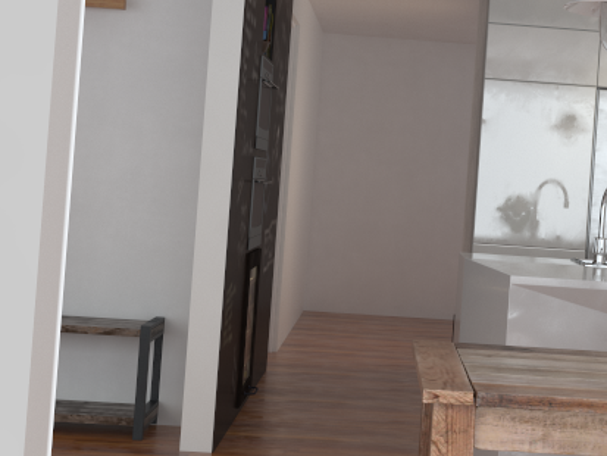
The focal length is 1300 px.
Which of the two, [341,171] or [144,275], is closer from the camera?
[144,275]

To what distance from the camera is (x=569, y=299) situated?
529 cm

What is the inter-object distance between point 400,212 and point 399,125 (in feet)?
2.58

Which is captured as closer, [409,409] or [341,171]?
[409,409]

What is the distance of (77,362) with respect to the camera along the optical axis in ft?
20.8

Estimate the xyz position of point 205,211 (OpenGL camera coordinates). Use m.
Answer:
(-0.42, 0.08, -5.74)

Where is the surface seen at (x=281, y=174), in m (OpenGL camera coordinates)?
(-0.15, 0.37, -8.98)

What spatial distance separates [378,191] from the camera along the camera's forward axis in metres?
11.8

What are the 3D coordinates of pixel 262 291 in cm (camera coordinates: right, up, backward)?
(-23, -36, -753)

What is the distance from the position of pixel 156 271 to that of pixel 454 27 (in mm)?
4968

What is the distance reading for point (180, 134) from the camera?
6282mm

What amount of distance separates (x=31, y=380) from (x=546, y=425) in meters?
2.07

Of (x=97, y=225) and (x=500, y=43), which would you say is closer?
(x=97, y=225)

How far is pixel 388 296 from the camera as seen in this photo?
11.8 m

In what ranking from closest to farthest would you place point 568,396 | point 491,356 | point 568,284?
point 568,396 < point 491,356 < point 568,284

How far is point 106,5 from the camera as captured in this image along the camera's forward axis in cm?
613

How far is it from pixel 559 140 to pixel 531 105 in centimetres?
25

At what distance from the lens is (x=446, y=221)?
38.6ft

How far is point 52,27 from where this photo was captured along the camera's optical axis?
4.18 feet

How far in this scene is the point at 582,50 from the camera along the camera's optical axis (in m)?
7.10

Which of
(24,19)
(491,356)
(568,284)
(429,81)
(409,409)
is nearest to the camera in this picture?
(24,19)

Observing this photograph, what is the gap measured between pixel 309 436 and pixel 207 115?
1.61 m

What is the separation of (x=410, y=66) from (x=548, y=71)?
4.67 m
